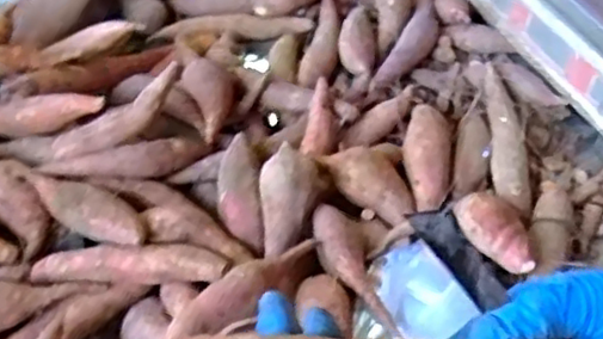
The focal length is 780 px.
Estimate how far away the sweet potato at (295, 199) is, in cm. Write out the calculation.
Opposite edges: (311, 158), (265, 257)
Real size ≈ 7.9 cm
Apparent size = √((311 − 265)² + (257 − 158)²) = 109 px
Distance = focal length × real size ÷ apparent size = 780 × 7.9 ÷ 109 = 56.5 cm
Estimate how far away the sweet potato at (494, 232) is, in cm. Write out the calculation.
Opposite edges: (460, 199), (534, 269)
Real size ≈ 7.4 cm
Apparent size = √((534 − 460)² + (269 − 199)²) = 102 px
Distance = focal length × real size ÷ apparent size = 780 × 7.4 ÷ 102 = 56.6 cm
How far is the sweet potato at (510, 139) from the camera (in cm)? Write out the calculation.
Opposite edges: (494, 66), (508, 202)
Real size ≈ 11.3 cm
Apparent size = √((508 − 494)² + (202 − 66)²) = 137 px
Distance = focal length × real size ÷ apparent size = 780 × 11.3 ÷ 137 = 64.3 cm
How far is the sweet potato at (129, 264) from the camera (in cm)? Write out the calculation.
Opposite edges: (33, 264), (228, 264)
Real size ≈ 13.6 cm
Apparent size = 228 − 33 = 195 px
Distance = focal length × real size ÷ apparent size = 780 × 13.6 ÷ 195 = 54.4 cm
